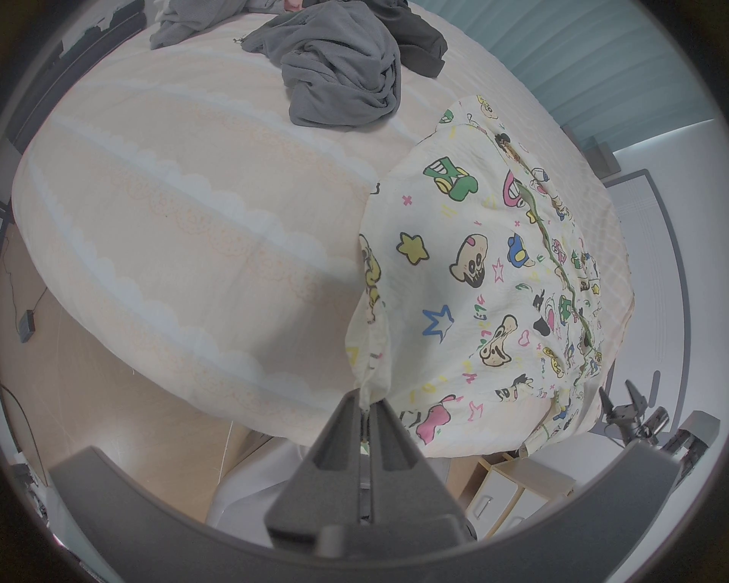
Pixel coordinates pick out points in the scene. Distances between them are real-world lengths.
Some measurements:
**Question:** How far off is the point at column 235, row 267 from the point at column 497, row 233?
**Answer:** Approx. 0.205 m

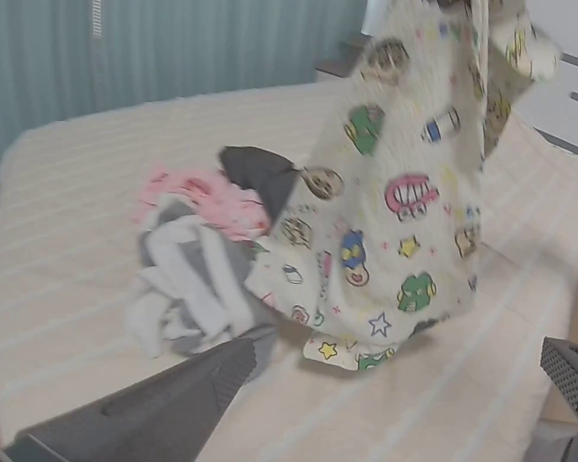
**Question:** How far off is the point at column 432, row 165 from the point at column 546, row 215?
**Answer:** Approx. 0.670 m

